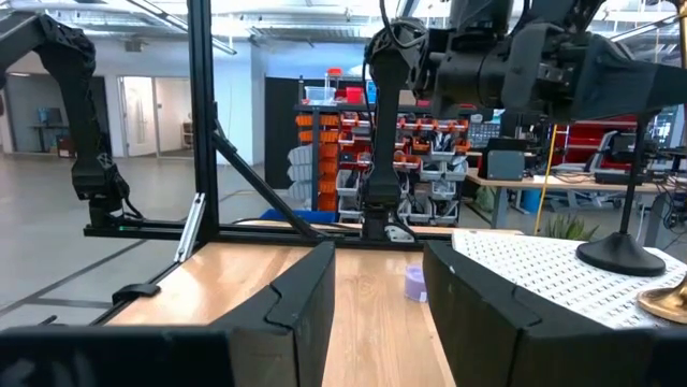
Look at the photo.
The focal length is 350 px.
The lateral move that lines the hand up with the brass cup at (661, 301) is 210 mm right.
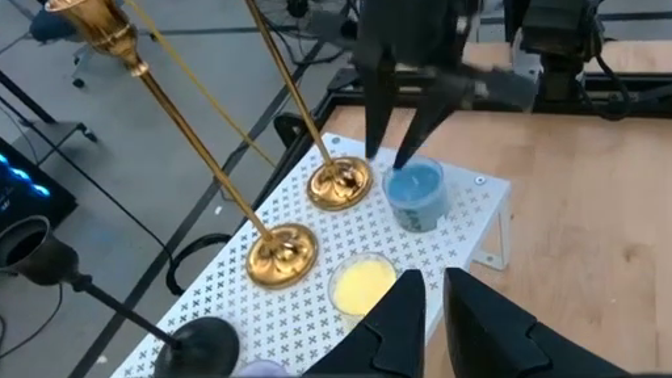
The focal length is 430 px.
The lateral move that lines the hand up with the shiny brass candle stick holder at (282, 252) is 104 mm left.
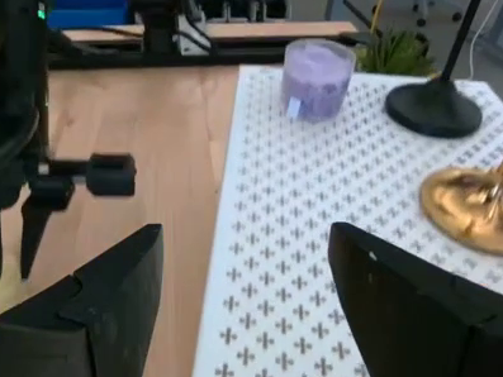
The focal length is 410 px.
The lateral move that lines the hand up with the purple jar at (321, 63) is 72 mm right.
